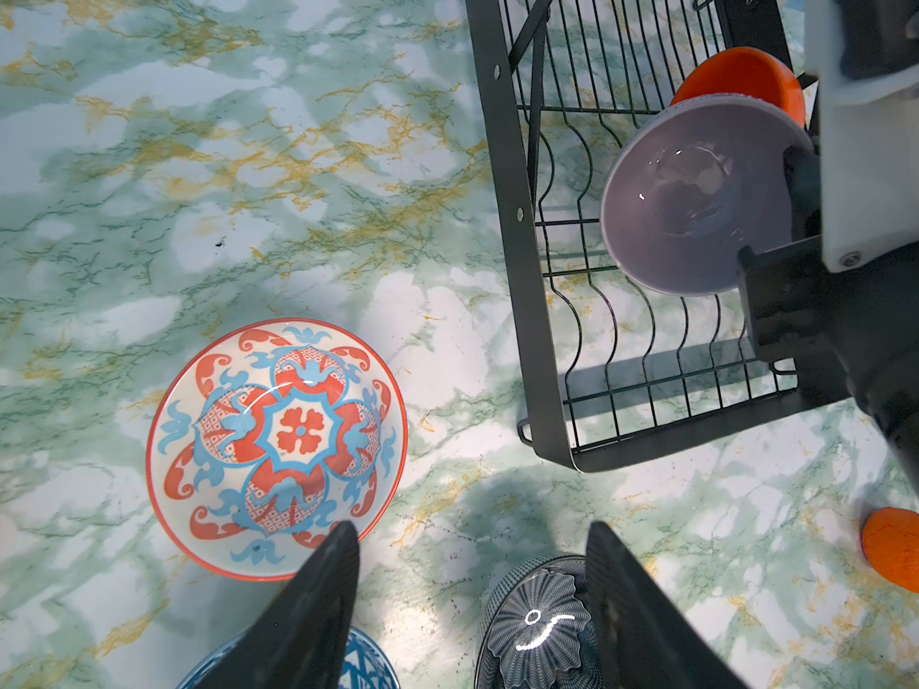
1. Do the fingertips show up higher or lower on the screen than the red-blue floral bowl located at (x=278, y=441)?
lower
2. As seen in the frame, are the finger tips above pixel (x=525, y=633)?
yes
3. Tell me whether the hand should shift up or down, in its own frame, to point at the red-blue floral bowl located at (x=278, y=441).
down
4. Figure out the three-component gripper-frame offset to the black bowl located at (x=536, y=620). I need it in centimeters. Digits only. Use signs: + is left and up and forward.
-5, -21, +9
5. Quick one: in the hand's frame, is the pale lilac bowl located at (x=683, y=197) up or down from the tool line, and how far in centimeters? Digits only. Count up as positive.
+4
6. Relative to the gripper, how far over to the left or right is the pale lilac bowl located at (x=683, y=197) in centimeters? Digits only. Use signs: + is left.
-15
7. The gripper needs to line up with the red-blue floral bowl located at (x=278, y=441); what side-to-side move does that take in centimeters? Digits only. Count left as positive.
+12
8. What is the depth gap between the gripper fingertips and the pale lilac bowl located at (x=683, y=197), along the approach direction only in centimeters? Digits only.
21
